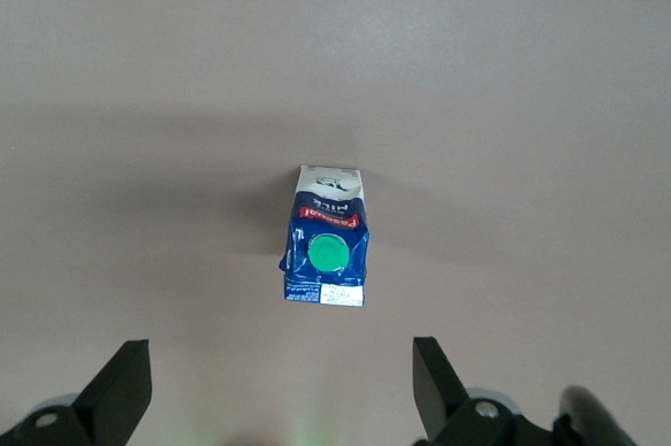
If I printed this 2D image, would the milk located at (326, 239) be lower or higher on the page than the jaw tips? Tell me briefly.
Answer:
In the 2D image, the milk located at (326, 239) appears higher than the jaw tips.
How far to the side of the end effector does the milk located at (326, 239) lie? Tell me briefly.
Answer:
About 1.0 in right.
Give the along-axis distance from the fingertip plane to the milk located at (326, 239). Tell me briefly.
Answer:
8.5 in or so.
